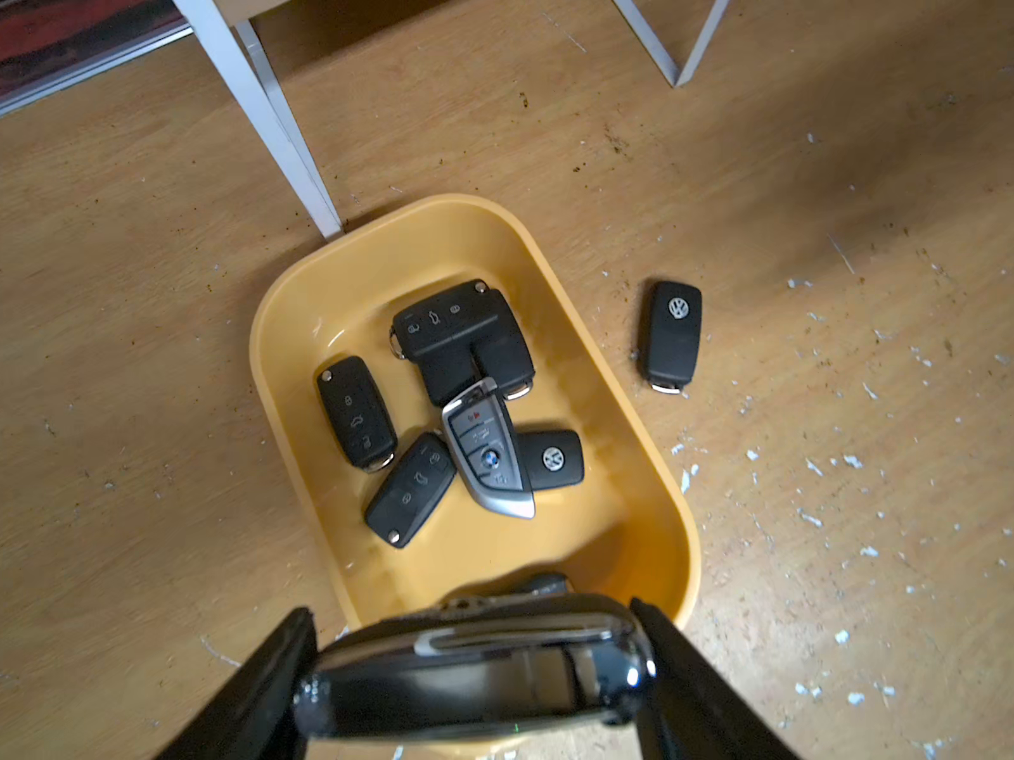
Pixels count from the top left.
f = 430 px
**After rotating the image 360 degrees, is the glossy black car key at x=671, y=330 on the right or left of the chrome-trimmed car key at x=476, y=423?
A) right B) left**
A)

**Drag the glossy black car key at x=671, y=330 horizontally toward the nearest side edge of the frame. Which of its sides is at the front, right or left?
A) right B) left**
A)

